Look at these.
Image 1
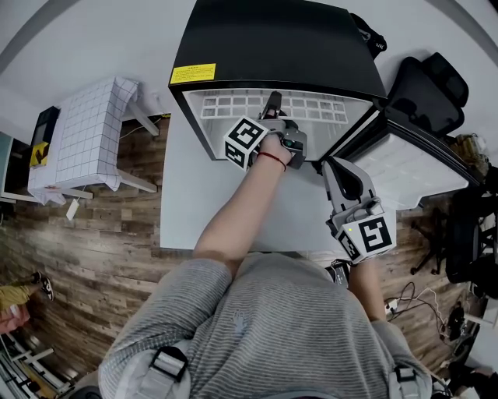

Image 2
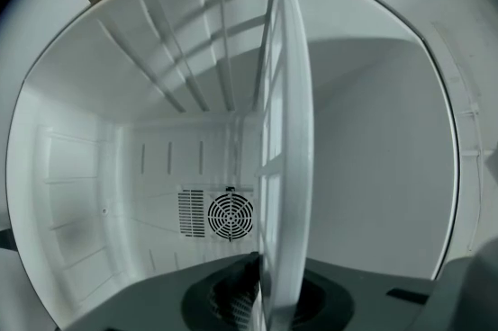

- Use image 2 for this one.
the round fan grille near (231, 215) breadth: 8 cm.
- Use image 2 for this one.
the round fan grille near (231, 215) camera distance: 22 cm.
